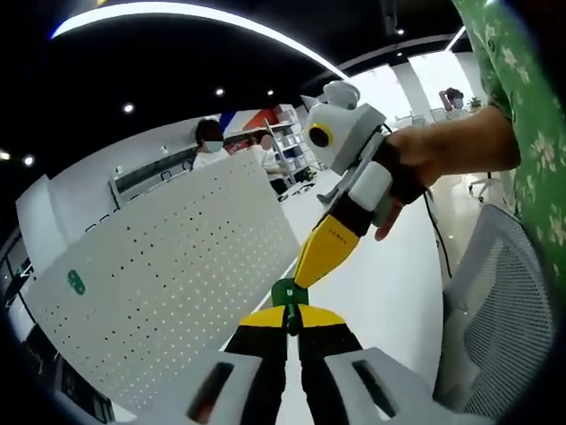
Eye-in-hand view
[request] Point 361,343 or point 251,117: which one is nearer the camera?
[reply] Point 361,343
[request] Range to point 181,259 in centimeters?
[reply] Approximately 32.7 cm
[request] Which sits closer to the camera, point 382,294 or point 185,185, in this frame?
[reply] Point 382,294
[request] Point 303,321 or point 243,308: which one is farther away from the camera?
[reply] Point 243,308
